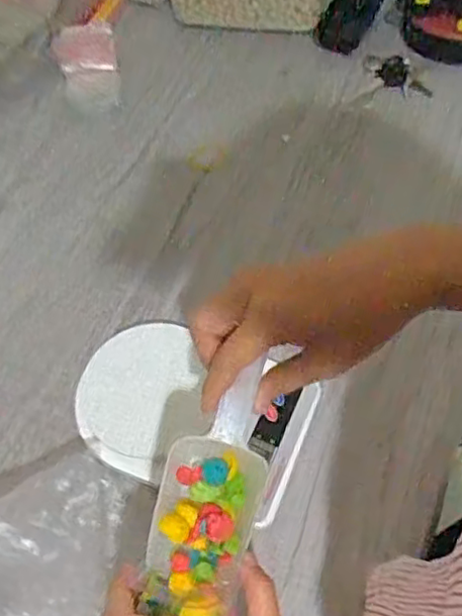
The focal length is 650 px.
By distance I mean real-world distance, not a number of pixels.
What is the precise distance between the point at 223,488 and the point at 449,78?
0.572m

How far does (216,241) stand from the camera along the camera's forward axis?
0.635m

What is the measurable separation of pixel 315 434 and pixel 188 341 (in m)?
0.126

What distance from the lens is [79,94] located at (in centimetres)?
74.0

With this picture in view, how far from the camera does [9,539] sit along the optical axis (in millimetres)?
457

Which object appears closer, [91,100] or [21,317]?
[21,317]

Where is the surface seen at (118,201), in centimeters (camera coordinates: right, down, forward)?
(-11.5, -10.8, 67.1)

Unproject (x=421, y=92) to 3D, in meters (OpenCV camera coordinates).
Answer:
(0.209, -0.236, 0.725)

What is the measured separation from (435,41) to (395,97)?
88 millimetres

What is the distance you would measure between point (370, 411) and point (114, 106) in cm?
45.8

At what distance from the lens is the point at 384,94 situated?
729 mm

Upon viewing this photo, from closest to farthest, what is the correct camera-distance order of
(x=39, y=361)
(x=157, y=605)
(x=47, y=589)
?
(x=157, y=605) < (x=47, y=589) < (x=39, y=361)

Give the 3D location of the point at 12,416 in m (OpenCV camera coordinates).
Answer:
(-0.184, 0.092, 0.545)

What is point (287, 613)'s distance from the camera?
1.461ft

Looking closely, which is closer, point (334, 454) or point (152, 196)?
point (334, 454)

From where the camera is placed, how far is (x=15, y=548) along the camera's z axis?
45.9 centimetres

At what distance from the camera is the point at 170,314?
58.6 cm

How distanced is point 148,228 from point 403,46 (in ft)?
1.217

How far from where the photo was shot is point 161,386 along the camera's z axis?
51.0 centimetres

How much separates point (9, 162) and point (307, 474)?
1.560 feet

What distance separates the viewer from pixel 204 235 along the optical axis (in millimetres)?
637

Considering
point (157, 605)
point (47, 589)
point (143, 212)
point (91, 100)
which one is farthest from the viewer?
point (91, 100)

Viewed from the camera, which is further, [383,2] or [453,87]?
[383,2]
